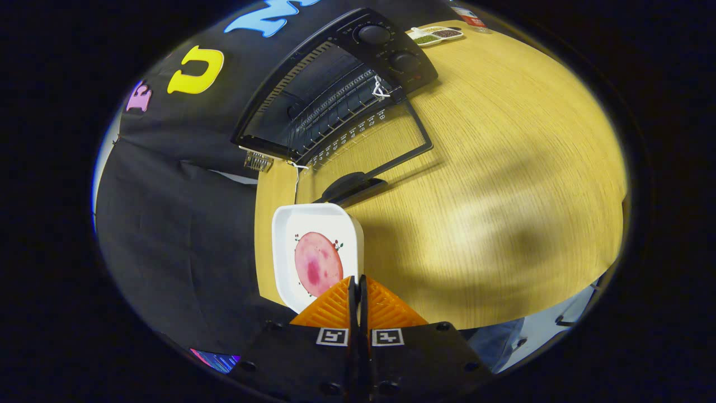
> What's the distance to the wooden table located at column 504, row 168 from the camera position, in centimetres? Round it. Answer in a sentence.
From the viewpoint of this photo, the wooden table located at column 504, row 168 is 14 cm away.
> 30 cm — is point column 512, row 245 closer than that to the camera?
yes
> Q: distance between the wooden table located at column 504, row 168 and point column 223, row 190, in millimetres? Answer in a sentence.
The real-world distance between the wooden table located at column 504, row 168 and point column 223, row 190 is approximately 848 mm.
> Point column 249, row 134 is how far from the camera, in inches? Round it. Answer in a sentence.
From the viewpoint of this photo, point column 249, row 134 is 10 in away.
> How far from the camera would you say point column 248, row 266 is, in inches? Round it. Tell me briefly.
The depth of point column 248, row 266 is 22 in.
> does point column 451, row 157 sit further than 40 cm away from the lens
no
